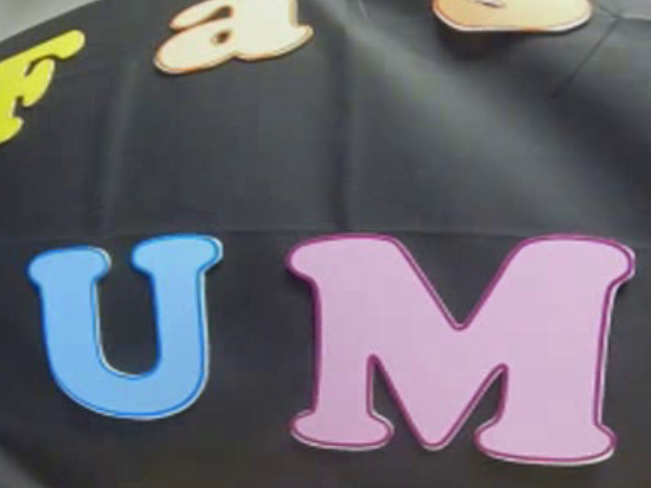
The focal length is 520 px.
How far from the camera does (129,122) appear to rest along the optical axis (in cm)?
75.1

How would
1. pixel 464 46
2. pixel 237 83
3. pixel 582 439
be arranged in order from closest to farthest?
1. pixel 582 439
2. pixel 464 46
3. pixel 237 83

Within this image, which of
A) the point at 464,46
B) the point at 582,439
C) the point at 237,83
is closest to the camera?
the point at 582,439

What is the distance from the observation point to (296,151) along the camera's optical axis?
638mm

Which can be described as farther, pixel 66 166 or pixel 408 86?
pixel 66 166

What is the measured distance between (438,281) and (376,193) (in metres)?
0.134

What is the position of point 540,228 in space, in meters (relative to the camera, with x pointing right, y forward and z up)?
(0.231, 0.523, 0.034)

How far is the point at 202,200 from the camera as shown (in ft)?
2.233

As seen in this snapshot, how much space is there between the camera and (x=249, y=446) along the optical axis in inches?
24.13

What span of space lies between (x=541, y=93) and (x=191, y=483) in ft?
2.474

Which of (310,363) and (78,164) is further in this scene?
(78,164)

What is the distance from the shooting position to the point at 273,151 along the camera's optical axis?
65.0 centimetres

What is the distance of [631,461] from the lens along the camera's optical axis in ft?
1.487

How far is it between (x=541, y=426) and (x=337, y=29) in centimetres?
61.8

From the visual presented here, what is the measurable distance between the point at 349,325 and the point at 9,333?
0.567 meters

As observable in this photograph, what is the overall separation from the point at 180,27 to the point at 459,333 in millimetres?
712

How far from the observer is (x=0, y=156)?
2.510 ft

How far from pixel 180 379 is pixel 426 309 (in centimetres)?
34.8

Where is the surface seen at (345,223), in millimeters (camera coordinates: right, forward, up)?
(24, 606, 28)

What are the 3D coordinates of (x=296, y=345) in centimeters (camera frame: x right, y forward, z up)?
(-3.5, 60.7, -13.9)

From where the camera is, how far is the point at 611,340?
48.2cm

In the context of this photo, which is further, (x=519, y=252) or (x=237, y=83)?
(x=237, y=83)

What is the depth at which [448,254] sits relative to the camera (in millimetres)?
555
